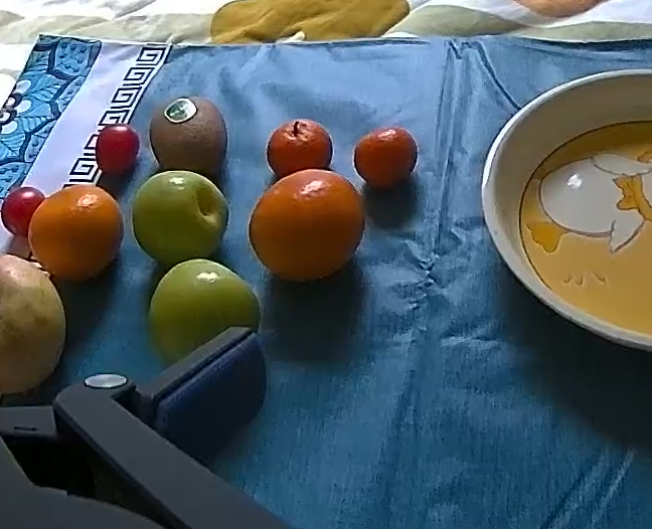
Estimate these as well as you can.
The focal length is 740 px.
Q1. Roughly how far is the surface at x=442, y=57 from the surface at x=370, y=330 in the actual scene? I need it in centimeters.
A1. Roughly 22.8 cm.

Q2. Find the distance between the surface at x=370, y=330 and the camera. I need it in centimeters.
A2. Estimated at 37.9 cm.

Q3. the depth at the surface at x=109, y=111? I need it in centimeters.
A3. Roughly 53.8 cm.

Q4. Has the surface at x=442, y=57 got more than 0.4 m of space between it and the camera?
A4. Yes.

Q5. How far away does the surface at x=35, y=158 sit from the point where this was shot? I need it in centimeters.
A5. It's about 51.5 cm away.

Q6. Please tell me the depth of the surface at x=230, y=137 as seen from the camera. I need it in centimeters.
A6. Close to 49.4 cm.

